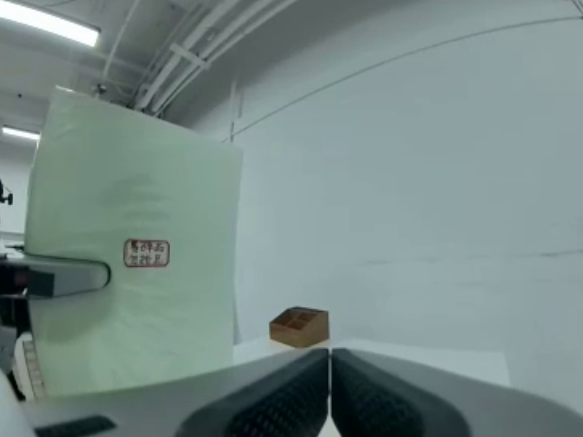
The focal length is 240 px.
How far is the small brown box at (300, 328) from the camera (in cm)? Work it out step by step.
Physical span ≈ 24.2 cm
Opposite edges: (269, 328), (329, 328)
Apparent span = 329 − 269 = 60 px
Distance from the camera = focal length × physical span / apparent span = 240 × 24.2 / 60 = 96.8 cm
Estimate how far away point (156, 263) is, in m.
0.249
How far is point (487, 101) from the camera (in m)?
0.883
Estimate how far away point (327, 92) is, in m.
1.396
